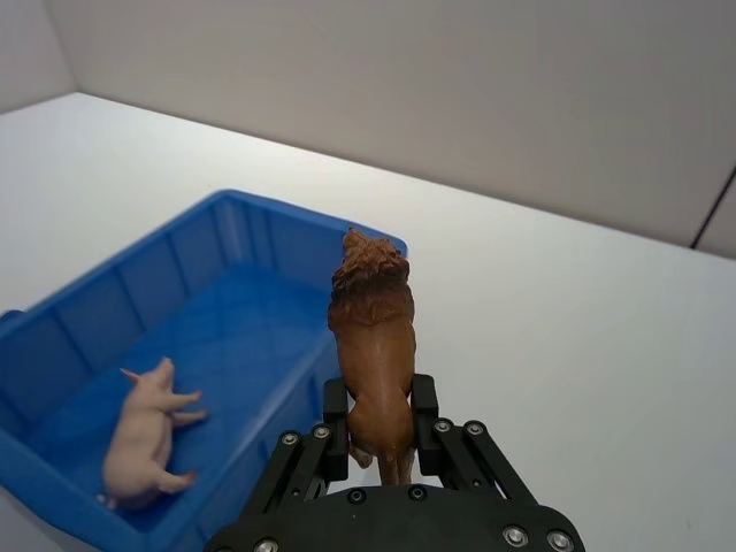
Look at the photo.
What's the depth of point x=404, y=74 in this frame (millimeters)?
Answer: 498 mm.
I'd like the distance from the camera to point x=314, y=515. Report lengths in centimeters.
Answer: Close to 10.6 cm.
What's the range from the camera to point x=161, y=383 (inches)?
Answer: Somewhere near 11.1 in.
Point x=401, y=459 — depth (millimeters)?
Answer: Point x=401, y=459 sits about 153 mm away.
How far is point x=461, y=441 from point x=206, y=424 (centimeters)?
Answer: They're about 20.4 cm apart.
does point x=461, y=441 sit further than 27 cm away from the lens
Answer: no
